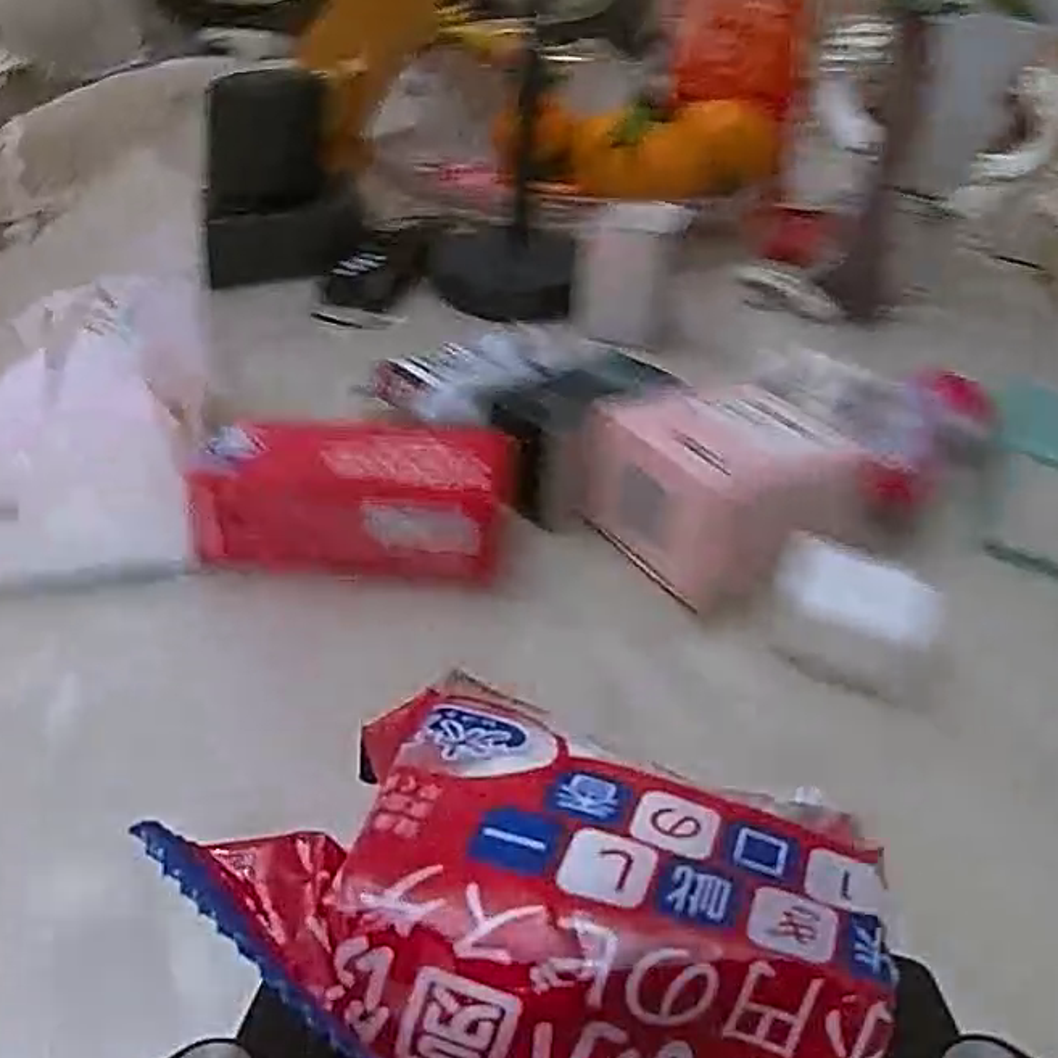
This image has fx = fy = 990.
Operator: if the fingers only open to 0.053 metres, is the pink box located at (706, 483) narrow enough for them? Write 1 for yes and 0 for no.
Robot: 0
Operator: The pink box located at (706, 483) stays where it is. Does the red-and-white packet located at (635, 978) need to move up or down in the image to get there?
Robot: Up
Operator: Is the pink box located at (706, 483) farther from the camera than the red-and-white packet? Answer farther if so, closer if not.
Robot: Farther
